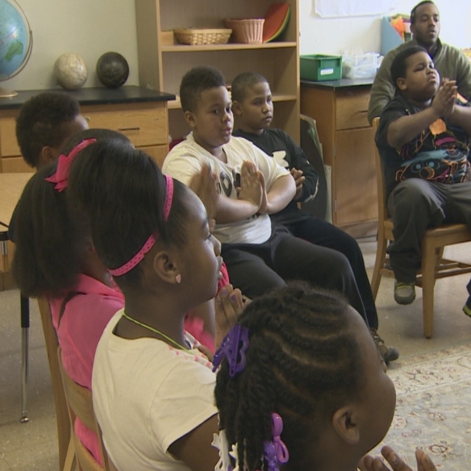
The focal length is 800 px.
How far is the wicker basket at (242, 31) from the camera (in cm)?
430.1
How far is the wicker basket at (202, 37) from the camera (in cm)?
416.0
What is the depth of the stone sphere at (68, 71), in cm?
403.1
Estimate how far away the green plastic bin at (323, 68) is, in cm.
444.1
